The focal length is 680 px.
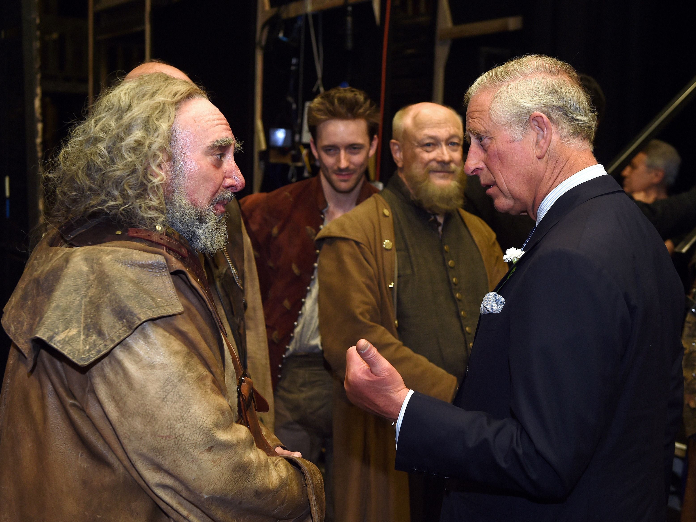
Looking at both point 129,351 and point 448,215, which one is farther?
point 448,215

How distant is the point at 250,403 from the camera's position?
172 cm

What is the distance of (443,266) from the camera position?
2.66 metres

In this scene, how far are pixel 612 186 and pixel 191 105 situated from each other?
997 mm

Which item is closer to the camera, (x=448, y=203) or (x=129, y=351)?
(x=129, y=351)

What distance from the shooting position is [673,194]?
446cm

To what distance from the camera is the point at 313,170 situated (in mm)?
4084

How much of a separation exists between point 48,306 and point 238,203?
128cm

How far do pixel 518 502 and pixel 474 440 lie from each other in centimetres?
22

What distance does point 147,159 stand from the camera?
5.09 ft

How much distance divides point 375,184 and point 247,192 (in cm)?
142

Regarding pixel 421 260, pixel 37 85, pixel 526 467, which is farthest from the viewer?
pixel 37 85

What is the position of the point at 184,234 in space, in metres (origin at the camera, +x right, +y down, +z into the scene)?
(-0.40, -0.06, 1.65)

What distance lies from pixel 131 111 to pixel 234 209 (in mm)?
924

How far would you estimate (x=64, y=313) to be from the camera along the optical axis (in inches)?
52.5

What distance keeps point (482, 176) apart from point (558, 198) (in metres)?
0.22

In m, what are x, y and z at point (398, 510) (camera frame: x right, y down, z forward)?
(0.19, 0.94, 2.55)

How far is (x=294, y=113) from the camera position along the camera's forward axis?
14.5 ft

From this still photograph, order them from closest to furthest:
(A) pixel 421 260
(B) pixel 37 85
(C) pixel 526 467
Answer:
(C) pixel 526 467
(A) pixel 421 260
(B) pixel 37 85

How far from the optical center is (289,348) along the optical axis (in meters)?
2.94

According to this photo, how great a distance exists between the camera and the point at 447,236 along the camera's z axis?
274cm

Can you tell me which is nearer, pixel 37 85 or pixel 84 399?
pixel 84 399

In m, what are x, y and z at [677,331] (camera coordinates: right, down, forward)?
(0.74, 0.16, 1.52)
